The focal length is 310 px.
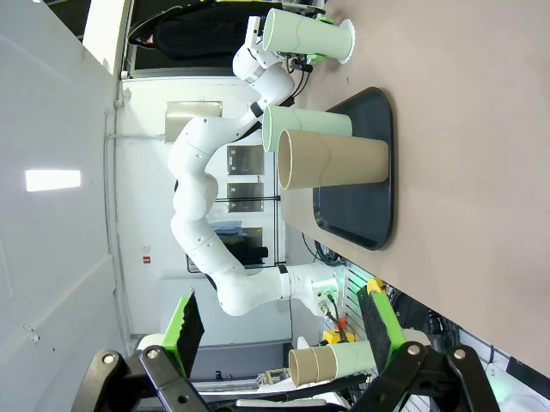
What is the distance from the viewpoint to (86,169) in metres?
3.152

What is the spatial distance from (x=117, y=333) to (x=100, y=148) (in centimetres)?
256.8

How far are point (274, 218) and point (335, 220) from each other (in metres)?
3.938

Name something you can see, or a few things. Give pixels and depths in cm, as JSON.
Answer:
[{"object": "coaster", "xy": [353, 43], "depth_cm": 51.9}, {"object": "tray", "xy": [361, 207], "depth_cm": 54.1}]

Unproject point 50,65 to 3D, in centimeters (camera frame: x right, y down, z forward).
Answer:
(-199.7, -132.8, 201.5)

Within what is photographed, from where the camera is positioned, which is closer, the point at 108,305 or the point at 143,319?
the point at 108,305

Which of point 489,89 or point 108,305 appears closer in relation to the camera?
point 489,89

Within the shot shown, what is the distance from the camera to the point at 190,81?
4401 millimetres

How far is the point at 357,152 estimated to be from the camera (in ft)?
1.390

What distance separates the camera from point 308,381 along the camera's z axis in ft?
2.065

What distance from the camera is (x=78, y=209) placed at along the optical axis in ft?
9.635

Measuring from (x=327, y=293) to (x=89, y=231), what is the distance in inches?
128.45

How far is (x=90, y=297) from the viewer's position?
3041 millimetres

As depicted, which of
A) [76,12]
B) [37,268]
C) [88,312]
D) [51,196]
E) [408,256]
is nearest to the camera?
[408,256]

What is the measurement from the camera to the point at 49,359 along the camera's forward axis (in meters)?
1.872

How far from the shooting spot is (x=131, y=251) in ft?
14.167

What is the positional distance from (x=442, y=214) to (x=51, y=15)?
312.9cm

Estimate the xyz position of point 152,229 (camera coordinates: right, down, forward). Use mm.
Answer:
(-1826, 205, 4376)
